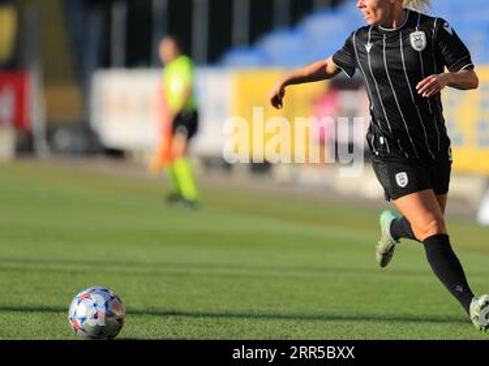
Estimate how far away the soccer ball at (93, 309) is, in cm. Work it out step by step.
Edges: (67, 312), (125, 312)
Real span ≈ 31.2 cm
Apparent span = 125 − 67 = 58 px
Focal length ≈ 3050 px
Depth = focal length × real span ÷ apparent span = 3050 × 31.2 ÷ 58 = 1640.7 cm
